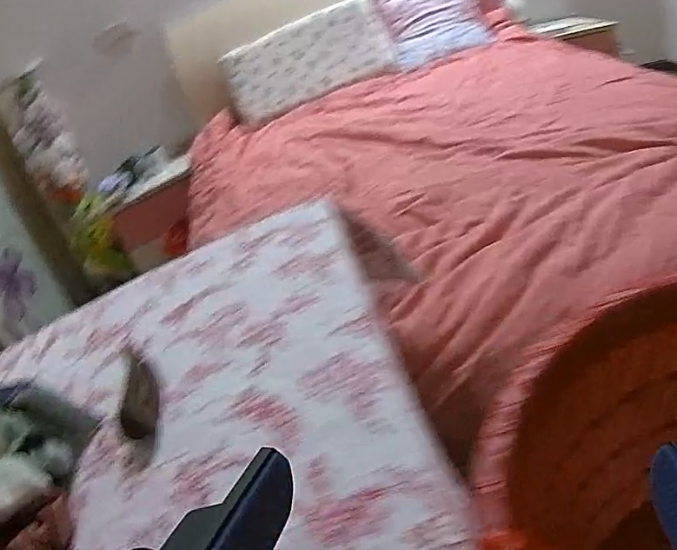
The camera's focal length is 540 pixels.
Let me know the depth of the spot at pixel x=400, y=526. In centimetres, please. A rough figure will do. 22 centimetres
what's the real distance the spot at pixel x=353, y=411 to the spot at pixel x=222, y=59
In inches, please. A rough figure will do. 84 inches
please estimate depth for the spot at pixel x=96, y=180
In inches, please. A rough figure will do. 93 inches
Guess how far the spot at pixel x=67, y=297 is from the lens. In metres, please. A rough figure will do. 2.36 metres
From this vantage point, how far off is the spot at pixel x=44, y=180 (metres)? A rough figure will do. 2.13 metres
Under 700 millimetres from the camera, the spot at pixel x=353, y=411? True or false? true
